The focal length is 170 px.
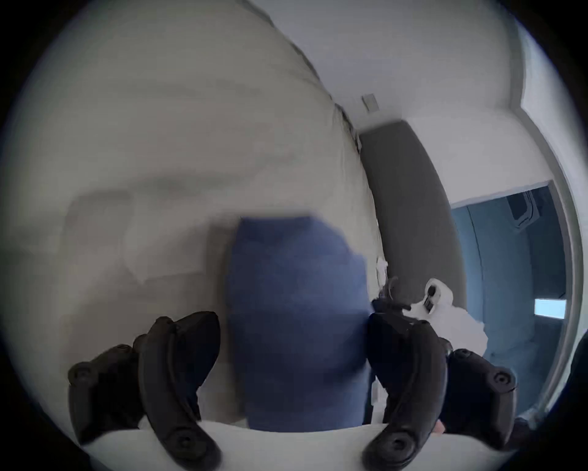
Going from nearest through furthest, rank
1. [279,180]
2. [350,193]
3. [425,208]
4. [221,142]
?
1. [221,142]
2. [279,180]
3. [350,193]
4. [425,208]

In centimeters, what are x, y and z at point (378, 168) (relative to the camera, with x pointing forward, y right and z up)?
(110.9, 60.6, 48.7)

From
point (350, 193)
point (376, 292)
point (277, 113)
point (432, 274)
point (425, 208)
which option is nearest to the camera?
point (277, 113)

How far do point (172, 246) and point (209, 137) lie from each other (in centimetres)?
9.6

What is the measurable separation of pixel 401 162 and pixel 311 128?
100.7 centimetres

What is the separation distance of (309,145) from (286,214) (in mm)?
193

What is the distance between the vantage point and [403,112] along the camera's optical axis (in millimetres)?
1023

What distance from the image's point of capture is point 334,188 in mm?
374

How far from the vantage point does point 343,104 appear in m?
1.050

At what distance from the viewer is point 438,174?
0.889 m

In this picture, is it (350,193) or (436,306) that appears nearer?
(436,306)

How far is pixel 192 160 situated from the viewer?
105 millimetres

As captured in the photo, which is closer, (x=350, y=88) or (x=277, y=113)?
(x=277, y=113)

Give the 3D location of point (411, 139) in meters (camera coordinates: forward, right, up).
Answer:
(0.994, 0.887, 0.737)

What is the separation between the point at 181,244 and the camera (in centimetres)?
9.0

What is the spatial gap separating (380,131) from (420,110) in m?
0.448

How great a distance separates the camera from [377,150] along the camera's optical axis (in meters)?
1.147

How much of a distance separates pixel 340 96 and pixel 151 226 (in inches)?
56.48

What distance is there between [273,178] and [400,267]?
3.156 ft

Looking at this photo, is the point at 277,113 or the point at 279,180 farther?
the point at 277,113

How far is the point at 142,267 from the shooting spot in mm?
67

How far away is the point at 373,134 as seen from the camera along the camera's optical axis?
3.935 feet

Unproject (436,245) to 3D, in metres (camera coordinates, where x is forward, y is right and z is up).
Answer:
(0.771, 0.801, -0.054)
